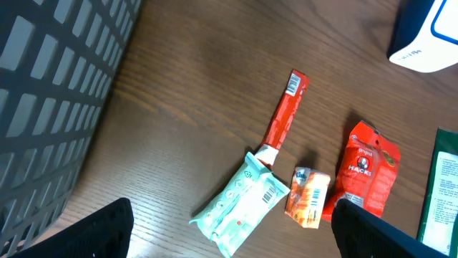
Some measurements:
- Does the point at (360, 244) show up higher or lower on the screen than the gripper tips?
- The point at (360, 244) is lower in the image.
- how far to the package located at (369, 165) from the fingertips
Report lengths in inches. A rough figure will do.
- 12 inches.
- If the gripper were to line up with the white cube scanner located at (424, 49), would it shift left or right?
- The white cube scanner located at (424, 49)? right.
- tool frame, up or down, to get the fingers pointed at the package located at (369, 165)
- For pointing at the package located at (369, 165), the required vertical shift in the tool frame is down.
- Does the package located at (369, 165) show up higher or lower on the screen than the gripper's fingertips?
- The package located at (369, 165) is higher in the photo.
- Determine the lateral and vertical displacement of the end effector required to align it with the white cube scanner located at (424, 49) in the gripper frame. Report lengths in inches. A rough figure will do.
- Shift 11 inches to the right and 1 inch up.
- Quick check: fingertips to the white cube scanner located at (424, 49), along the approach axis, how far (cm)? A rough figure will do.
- Approx. 29 centimeters.
